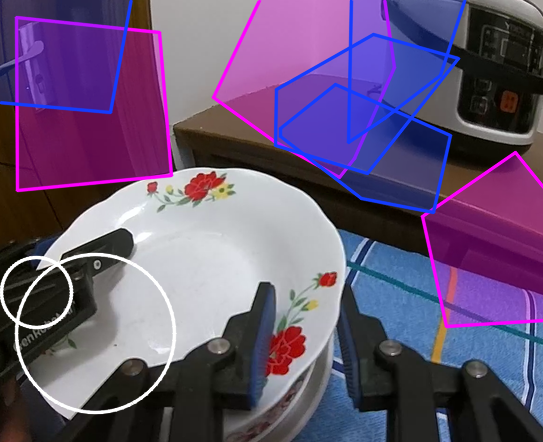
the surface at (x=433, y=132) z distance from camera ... 251 millimeters.
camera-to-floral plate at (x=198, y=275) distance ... 159 millimeters.
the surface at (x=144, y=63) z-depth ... 282 millimeters.
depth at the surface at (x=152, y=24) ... 266 millimeters.
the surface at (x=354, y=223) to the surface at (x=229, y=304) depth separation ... 138 millimeters.
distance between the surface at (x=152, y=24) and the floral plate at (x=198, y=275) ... 305 millimeters.
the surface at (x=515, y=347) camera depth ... 136 millimeters.
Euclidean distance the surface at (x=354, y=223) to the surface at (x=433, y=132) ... 127 millimeters.
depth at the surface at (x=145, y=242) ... 179 millimeters.
